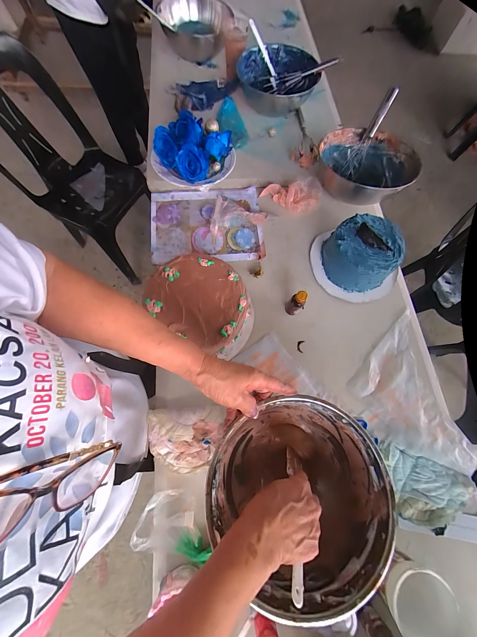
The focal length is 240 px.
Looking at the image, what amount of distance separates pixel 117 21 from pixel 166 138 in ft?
2.445

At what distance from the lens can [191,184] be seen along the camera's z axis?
0.623m

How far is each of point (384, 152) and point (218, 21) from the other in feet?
2.242

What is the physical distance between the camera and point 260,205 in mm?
648

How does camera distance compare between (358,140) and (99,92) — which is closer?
(358,140)

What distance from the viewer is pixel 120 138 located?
1.363 meters

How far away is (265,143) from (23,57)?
2.838 feet

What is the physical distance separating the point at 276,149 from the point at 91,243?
1.801m

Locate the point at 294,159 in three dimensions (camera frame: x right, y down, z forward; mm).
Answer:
(153, -433, 655)

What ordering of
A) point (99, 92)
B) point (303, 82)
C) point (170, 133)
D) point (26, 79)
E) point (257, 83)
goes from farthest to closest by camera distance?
point (26, 79), point (99, 92), point (257, 83), point (303, 82), point (170, 133)

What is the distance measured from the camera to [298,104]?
69.5 cm

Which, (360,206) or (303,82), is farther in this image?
(303,82)

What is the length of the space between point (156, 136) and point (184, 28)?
56.9 centimetres

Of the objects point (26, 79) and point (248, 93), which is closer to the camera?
point (248, 93)

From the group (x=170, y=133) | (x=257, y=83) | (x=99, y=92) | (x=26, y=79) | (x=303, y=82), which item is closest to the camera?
(x=170, y=133)

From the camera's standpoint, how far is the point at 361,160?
2.105 ft

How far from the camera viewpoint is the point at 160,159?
0.628m

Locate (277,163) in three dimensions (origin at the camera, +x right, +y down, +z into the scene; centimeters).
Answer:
(11.1, -44.6, 69.2)

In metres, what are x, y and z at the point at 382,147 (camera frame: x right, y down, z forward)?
(0.382, -0.453, 0.637)

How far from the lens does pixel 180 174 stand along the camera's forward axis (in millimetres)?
629

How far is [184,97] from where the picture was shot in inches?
28.04

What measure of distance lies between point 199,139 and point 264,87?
32.4 centimetres

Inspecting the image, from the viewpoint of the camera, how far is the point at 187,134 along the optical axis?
588mm
